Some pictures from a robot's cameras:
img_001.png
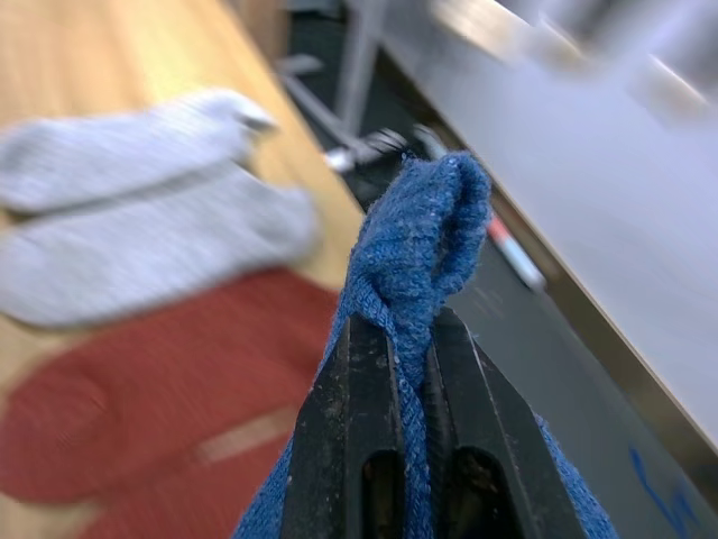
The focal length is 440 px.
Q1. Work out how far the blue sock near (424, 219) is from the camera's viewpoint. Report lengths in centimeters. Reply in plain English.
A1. As far as I can tell, the blue sock near (424, 219) is 8.4 cm from the camera.

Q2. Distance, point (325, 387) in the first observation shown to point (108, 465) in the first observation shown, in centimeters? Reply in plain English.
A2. As the crow flies, point (325, 387) in the first observation shown to point (108, 465) in the first observation shown is 17.8 cm.

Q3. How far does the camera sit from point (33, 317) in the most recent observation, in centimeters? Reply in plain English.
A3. The depth of point (33, 317) in the most recent observation is 21.9 cm.

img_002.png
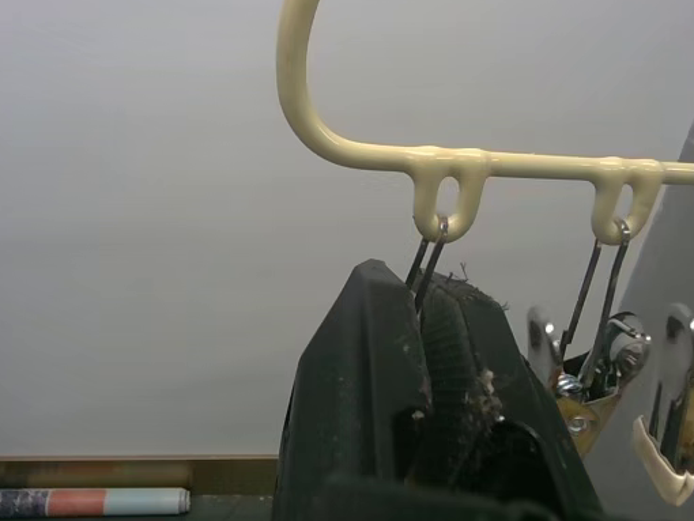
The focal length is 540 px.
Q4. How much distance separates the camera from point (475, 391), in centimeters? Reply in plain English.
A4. The z-distance from the camera to point (475, 391) is 6.7 cm.

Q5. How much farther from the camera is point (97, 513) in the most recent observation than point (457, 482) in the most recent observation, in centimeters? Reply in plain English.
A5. Point (97, 513) in the most recent observation sits deeper in the scene than point (457, 482) in the most recent observation, by 90.1 cm.

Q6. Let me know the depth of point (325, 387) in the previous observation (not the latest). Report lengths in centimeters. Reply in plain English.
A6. From where the picture was taken, point (325, 387) in the previous observation (not the latest) is about 6.9 cm away.

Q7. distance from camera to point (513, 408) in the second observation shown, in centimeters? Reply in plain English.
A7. The distance from the camera to point (513, 408) in the second observation shown is 6.6 cm.

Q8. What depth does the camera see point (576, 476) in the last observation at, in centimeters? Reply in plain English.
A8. The camera's distance to point (576, 476) in the last observation comes out to 6.5 cm.

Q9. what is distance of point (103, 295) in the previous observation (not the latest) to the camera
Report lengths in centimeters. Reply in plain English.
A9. Looking through the camera, point (103, 295) in the previous observation (not the latest) is about 23.0 cm away.

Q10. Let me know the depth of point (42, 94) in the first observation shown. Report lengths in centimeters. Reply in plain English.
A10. The z-distance from the camera to point (42, 94) in the first observation shown is 33.3 cm.

